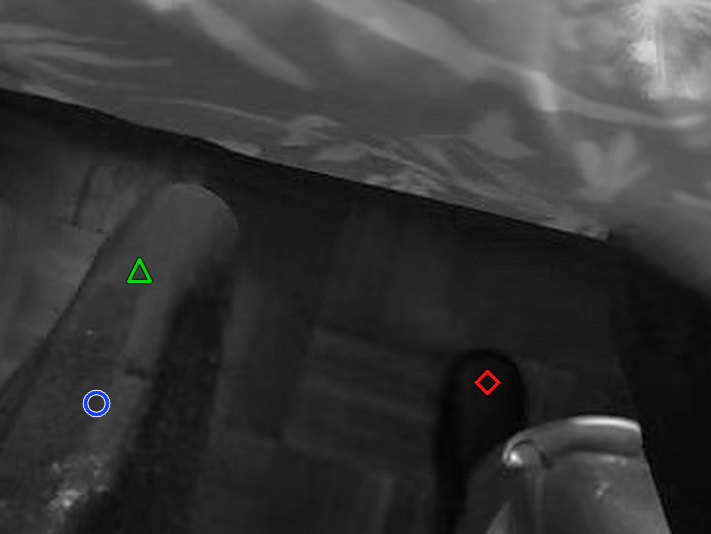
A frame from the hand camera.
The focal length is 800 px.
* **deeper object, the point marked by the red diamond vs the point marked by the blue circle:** point marked by the red diamond
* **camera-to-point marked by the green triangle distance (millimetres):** 77
